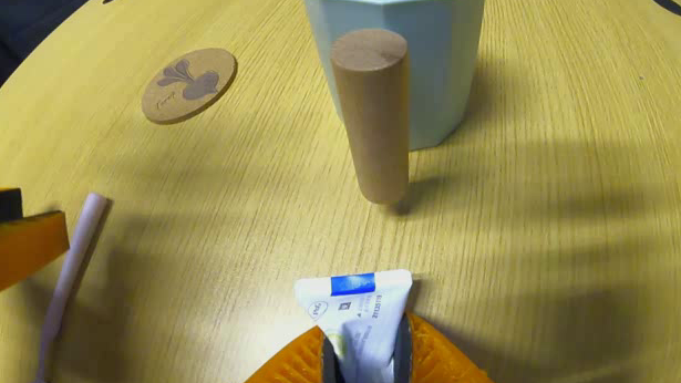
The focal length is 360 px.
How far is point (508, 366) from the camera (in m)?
0.13
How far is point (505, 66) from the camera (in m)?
0.22
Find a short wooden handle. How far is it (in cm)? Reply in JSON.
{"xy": [370, 50], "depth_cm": 9.3}
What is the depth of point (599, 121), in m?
0.19
